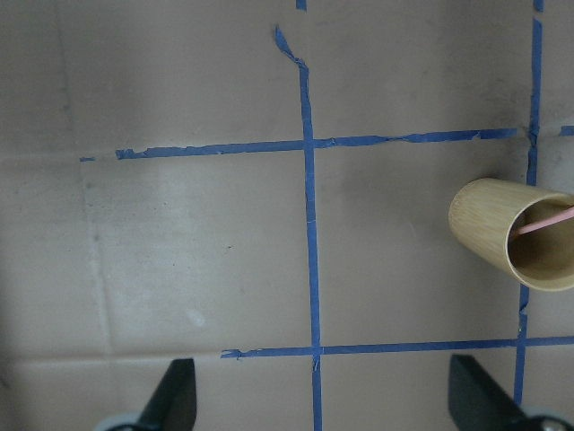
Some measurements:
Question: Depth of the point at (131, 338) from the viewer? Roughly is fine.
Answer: ~49 centimeters

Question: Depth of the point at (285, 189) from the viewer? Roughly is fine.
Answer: ~46 centimeters

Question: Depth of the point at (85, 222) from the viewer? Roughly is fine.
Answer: ~47 centimeters

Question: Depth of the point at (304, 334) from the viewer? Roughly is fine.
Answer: ~49 centimeters

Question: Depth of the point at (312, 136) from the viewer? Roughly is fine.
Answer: ~45 centimeters

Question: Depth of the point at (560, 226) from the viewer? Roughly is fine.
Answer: ~38 centimeters

